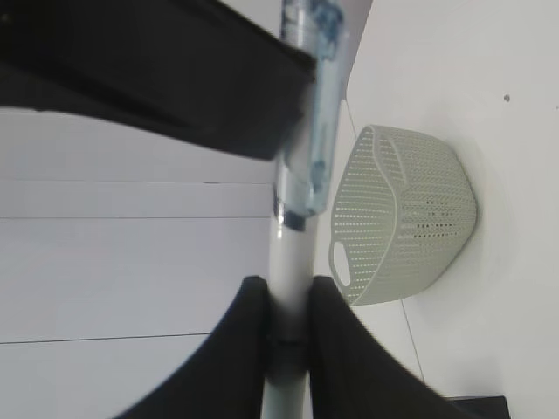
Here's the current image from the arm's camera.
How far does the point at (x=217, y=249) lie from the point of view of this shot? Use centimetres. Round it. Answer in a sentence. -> From the lens, the point at (x=217, y=249) is about 131cm away.
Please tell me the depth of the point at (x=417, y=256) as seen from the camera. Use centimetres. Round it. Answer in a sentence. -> The point at (x=417, y=256) has a depth from the camera of 43cm.
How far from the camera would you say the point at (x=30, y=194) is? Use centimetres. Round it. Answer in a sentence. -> Looking through the camera, the point at (x=30, y=194) is about 117cm away.
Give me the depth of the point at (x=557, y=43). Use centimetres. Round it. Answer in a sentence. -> The picture puts the point at (x=557, y=43) at a depth of 33cm.
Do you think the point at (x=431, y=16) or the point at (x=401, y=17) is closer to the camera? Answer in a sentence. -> Of the point at (x=431, y=16) and the point at (x=401, y=17), the lower depth value goes to the point at (x=431, y=16).
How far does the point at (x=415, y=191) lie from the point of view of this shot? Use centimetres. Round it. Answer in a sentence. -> The point at (x=415, y=191) has a depth from the camera of 40cm.
